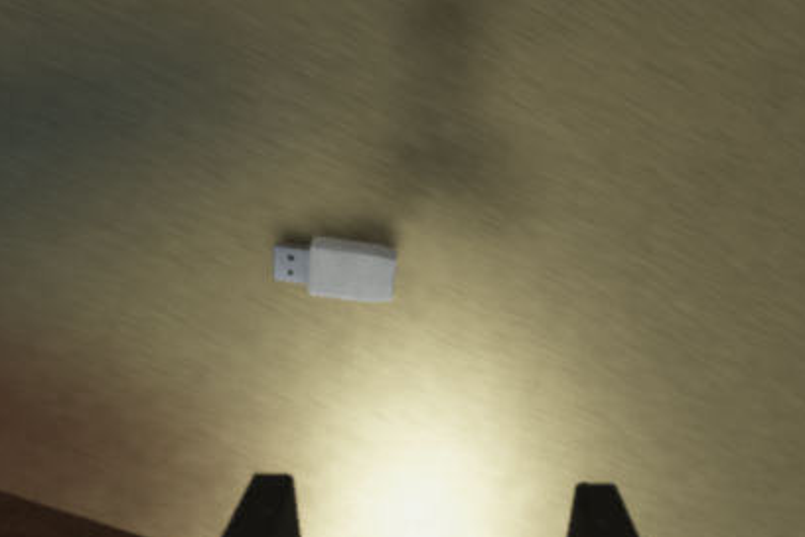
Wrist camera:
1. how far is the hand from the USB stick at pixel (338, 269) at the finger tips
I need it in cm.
approx. 9 cm
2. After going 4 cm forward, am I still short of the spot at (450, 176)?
yes
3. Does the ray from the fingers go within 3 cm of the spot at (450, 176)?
no
